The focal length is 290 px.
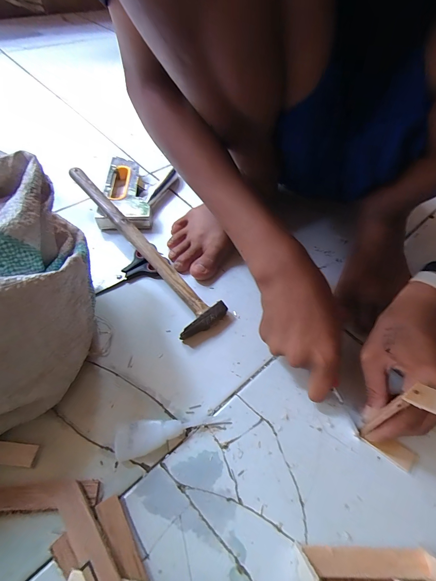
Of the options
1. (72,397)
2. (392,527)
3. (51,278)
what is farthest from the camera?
(72,397)

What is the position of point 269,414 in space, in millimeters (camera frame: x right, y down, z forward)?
(53, 128, 298)

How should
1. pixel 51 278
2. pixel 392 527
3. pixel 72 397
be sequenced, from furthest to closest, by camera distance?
pixel 72 397
pixel 392 527
pixel 51 278

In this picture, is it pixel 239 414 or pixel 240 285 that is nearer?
pixel 239 414

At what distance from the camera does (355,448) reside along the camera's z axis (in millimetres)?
281

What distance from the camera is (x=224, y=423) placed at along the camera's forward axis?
29.3 centimetres

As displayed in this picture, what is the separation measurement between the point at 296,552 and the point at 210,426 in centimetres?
11.8

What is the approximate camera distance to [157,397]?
1.003ft

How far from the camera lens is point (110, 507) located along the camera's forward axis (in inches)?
9.54

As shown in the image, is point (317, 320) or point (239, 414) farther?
point (239, 414)

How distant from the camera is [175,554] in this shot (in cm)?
23.2

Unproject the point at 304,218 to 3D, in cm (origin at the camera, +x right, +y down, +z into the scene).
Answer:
(14.4, -12.0, 48.4)

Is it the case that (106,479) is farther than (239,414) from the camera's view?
No

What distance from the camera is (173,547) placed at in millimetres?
234

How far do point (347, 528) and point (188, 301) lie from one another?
263mm

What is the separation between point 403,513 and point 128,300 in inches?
13.88

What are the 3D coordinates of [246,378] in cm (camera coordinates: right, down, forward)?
(3.2, 9.8, 32.3)

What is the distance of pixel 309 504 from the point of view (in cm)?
25.4

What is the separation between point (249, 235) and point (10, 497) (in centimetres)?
31.2

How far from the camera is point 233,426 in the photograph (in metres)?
0.292

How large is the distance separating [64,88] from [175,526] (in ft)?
4.679

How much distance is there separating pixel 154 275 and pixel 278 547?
31.3 centimetres

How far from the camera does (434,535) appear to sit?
240 mm
